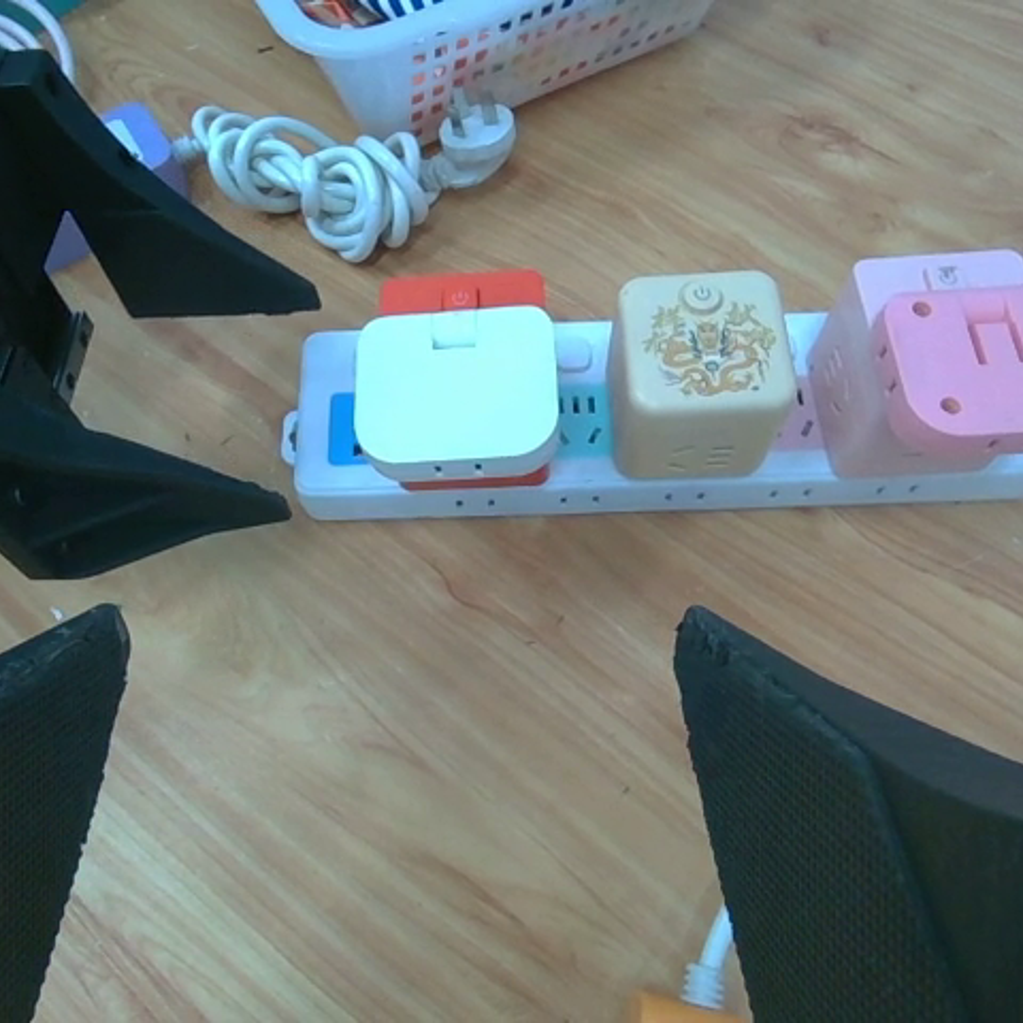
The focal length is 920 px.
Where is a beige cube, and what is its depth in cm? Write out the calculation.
Position in the image: (697, 361)
Edges: (696, 276), (707, 476)
Size in pixels = √((707 − 696)² + (476 − 276)²) = 200 px
True size ≈ 7.3 cm
Depth = focal length × true size ÷ size in pixels = 920 × 7.3 ÷ 200 = 33.6 cm
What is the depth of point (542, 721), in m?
0.352
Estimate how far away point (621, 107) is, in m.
0.478
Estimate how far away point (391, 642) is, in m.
0.369
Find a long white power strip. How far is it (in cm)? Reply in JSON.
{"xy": [339, 484], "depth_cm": 36.6}
